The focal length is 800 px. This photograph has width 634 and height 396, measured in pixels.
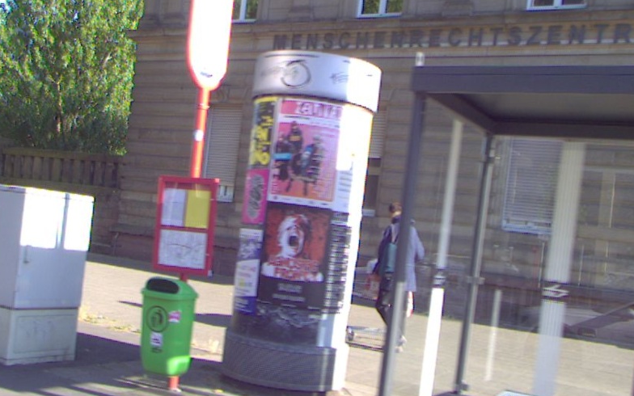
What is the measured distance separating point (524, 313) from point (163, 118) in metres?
9.22

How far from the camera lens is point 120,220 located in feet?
62.1

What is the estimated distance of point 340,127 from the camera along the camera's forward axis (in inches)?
265

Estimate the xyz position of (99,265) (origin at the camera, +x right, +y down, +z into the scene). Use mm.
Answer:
(-4631, 1381, 16629)

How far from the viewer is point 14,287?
646 cm

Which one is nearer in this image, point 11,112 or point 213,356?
point 213,356

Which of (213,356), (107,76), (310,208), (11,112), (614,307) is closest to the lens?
(310,208)

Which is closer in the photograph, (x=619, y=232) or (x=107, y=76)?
(x=619, y=232)

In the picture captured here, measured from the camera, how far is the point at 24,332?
21.5 feet

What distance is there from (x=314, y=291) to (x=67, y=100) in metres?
31.3

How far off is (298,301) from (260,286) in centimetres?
35

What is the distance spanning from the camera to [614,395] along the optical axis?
863 cm

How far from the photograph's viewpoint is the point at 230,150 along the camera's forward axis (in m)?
17.9

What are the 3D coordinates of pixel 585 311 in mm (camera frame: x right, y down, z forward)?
(4482, 1850, 13545)

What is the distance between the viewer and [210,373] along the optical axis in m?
7.26

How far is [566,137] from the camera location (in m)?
6.11

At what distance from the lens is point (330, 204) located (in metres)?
6.73

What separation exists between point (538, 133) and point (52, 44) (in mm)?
33926

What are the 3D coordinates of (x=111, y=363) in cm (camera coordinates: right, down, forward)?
(-192, 148, 727)

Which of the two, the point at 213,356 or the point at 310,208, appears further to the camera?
the point at 213,356

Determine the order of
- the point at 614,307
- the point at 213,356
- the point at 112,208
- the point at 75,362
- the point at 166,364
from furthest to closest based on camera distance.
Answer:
the point at 112,208
the point at 614,307
the point at 213,356
the point at 75,362
the point at 166,364

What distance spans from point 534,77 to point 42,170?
59.7 ft

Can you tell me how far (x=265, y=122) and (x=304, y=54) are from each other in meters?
0.63
